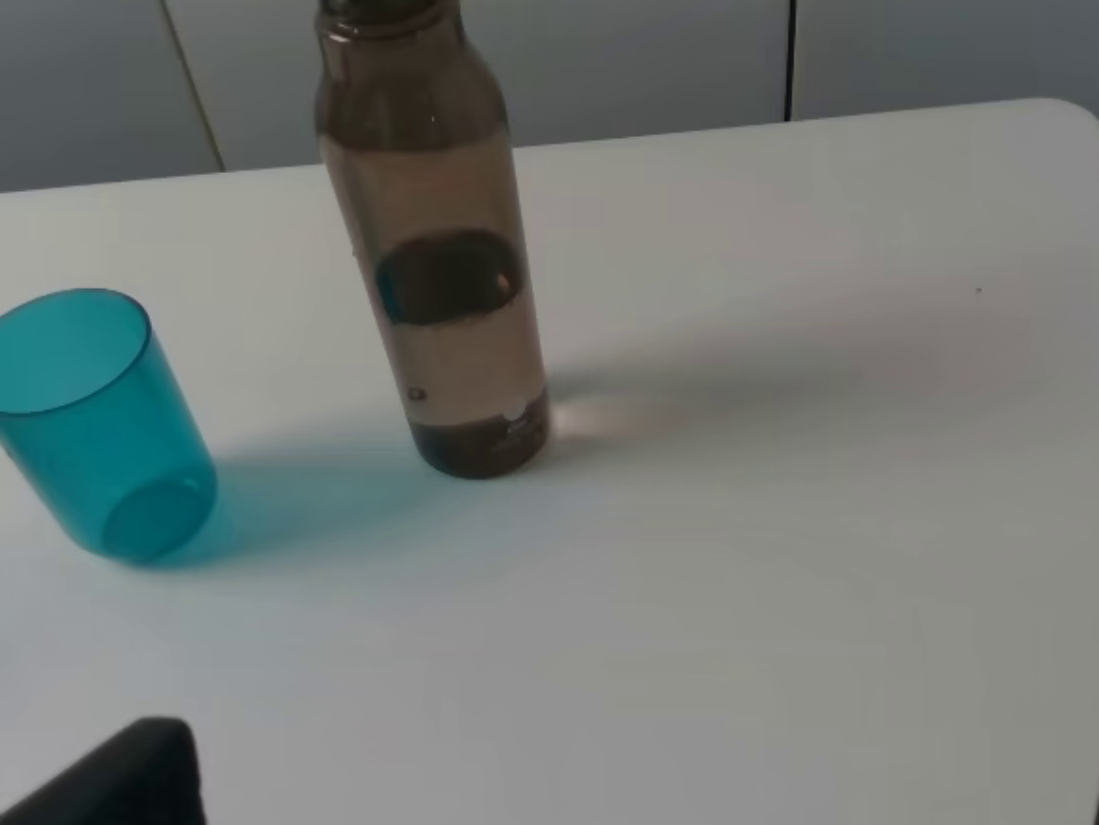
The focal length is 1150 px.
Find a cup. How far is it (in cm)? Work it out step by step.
Location: (99, 431)
Opposite edges: (39, 297), (153, 558)
Size in the image = sqrt((153 - 39)^2 + (558 - 297)^2) = 285 px
Real size: about 11.1 cm
Distance = focal length * real size / size in the image = 1150 * 11.1 / 285 = 44.8 cm
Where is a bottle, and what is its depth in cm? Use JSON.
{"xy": [410, 109], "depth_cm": 36.6}
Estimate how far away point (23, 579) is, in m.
0.47
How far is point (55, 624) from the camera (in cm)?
45.5
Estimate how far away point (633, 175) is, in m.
0.65
